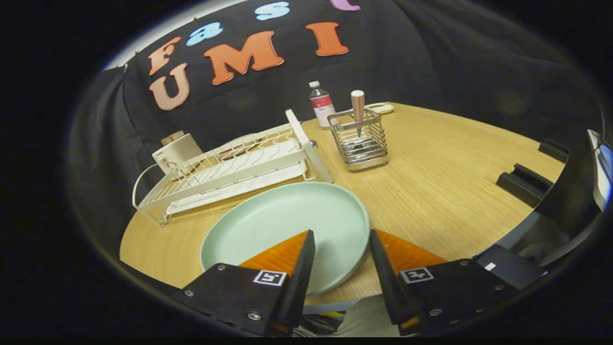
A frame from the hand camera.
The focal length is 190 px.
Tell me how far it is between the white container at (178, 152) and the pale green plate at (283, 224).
They're about 60.1 cm apart.
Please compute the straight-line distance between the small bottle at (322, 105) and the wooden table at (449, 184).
44.3 cm
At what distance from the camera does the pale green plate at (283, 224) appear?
22.1 cm, roughly.
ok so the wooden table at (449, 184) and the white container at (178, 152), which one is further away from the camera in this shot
The farther one is the white container.
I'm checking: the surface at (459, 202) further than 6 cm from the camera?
yep
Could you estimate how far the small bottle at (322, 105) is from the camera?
About 52.4 cm from the camera.
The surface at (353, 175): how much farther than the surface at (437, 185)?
By about 8.7 cm.
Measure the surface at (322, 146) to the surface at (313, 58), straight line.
My estimate is 57.1 cm.
